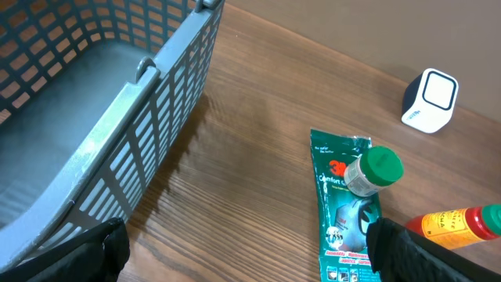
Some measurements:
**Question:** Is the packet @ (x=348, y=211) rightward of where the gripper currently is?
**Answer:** Yep.

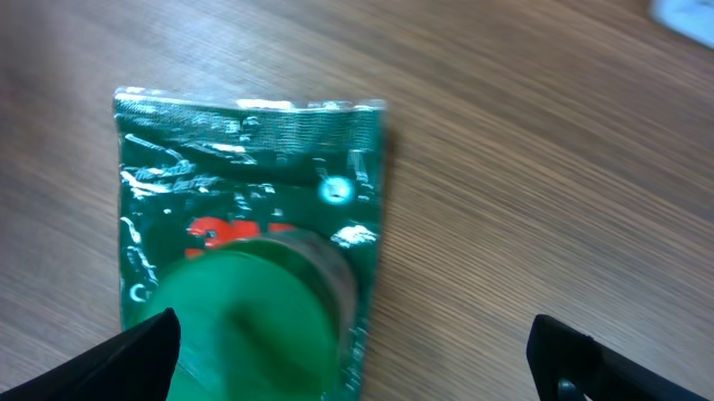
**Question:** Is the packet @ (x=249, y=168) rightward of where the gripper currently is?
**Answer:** Nope.

